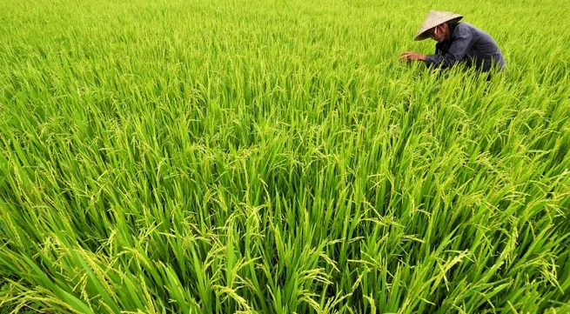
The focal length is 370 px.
The woven hat brim — how long is it?
=> 1.4 feet.
What's the camera's distance to the conical straw hat?
=> 9.1 feet.
Would a ruler show the farmer as wider than 0.9 feet? (Y/N)
=> Y.
longest dimension the conical straw hat
=> 1.3 feet.
